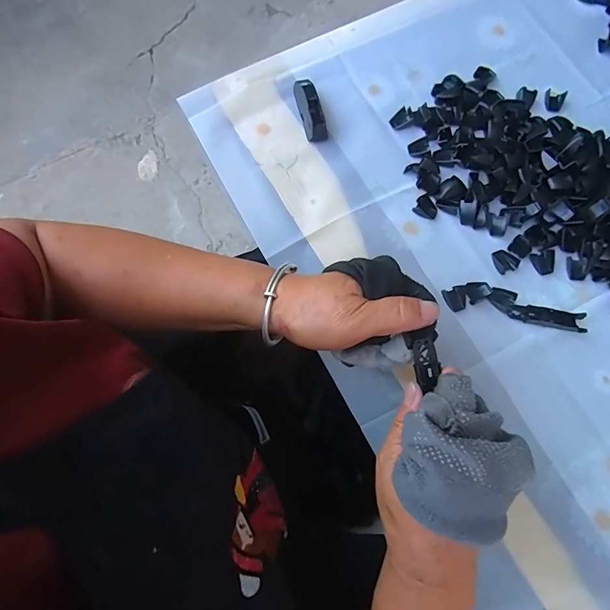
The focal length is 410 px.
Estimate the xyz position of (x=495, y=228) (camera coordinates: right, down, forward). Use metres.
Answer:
(0.187, -0.075, 0.398)

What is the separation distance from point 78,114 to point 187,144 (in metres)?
0.287

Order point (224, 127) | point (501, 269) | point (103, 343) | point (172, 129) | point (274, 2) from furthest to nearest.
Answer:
point (274, 2), point (172, 129), point (224, 127), point (501, 269), point (103, 343)

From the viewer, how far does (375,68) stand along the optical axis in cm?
45.3

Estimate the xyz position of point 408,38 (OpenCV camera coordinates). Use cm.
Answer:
(11.7, -30.3, 46.0)

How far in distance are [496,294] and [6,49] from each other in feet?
4.169

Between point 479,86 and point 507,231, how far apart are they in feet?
0.569

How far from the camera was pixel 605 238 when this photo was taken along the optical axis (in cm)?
39.0

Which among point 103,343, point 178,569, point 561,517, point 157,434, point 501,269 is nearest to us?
point 178,569

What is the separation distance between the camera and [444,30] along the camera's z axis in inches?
18.18

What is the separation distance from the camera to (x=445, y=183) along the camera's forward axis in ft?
1.334

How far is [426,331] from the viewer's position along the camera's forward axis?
265mm

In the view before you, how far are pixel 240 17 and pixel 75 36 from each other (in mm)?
423

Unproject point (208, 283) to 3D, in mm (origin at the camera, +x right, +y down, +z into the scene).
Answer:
(-67, -15, 282)

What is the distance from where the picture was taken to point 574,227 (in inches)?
15.55

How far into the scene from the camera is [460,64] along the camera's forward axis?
1.471 feet

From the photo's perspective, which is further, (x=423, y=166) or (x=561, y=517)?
(x=423, y=166)

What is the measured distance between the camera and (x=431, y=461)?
0.745 feet

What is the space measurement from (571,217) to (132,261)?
1.315ft

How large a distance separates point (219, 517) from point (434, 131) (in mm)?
403

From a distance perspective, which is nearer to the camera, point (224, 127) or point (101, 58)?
point (224, 127)

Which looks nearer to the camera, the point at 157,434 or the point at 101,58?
the point at 157,434

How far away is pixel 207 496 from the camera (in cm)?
24.4
